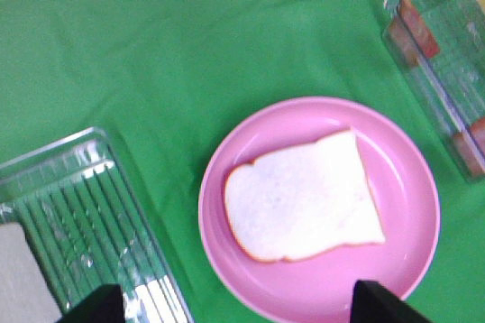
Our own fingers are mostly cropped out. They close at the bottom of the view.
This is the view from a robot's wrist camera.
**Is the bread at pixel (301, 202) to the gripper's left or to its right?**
Right.

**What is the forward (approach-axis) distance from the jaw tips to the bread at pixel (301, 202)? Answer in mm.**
263 mm.

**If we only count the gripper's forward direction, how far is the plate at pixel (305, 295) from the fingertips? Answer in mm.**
240 mm.

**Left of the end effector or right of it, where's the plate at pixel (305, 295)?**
Right.

